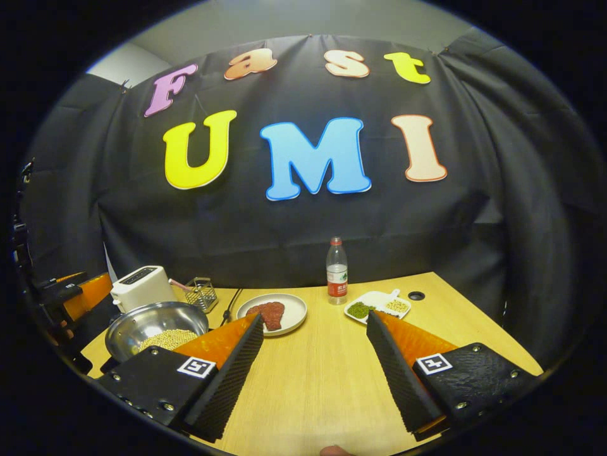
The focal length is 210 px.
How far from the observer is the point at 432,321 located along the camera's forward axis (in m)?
0.390

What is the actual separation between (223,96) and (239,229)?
620mm

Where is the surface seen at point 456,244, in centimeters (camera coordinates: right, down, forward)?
(58.5, 6.6, 61.4)

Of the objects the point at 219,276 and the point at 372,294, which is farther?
the point at 219,276

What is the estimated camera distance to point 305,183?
65.3 cm

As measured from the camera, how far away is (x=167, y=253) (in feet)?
2.373

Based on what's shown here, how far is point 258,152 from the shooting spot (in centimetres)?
64.5

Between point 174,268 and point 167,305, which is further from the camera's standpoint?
point 174,268

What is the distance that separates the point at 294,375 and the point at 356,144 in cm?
75.2

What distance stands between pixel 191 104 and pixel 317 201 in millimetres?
721

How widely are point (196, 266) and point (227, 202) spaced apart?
0.322 m

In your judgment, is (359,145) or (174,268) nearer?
(359,145)

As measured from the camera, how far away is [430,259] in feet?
2.117

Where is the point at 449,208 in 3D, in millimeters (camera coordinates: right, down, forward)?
(533, -84, 601)

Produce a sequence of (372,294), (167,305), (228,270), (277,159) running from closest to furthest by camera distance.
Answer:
(167,305) → (372,294) → (277,159) → (228,270)

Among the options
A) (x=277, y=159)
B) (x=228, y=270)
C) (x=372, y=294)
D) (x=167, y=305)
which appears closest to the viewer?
(x=167, y=305)

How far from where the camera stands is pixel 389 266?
0.673 meters

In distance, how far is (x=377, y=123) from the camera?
1.952 feet

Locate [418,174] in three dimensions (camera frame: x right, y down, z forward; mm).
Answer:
(396, -214, 604)

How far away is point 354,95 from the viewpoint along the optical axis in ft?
1.914

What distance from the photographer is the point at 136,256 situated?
0.714 metres

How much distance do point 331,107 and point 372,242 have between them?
1.849ft

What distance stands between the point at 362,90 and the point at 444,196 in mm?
541
